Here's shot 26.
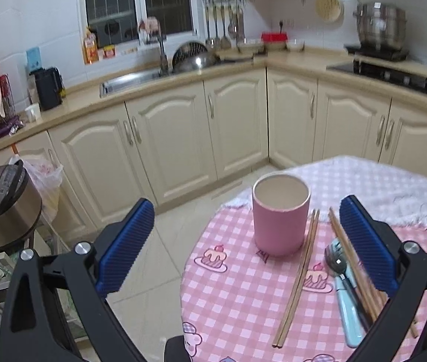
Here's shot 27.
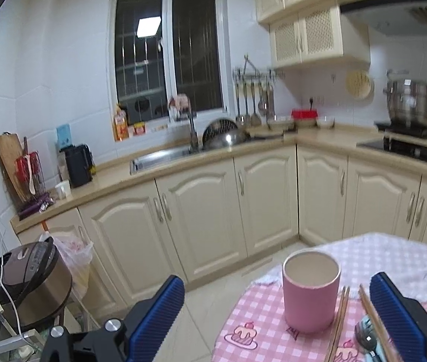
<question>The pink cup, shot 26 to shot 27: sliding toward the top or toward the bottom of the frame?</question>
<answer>toward the bottom</answer>
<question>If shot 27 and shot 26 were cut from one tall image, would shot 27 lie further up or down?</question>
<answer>up</answer>
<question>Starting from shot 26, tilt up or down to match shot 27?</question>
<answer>up</answer>
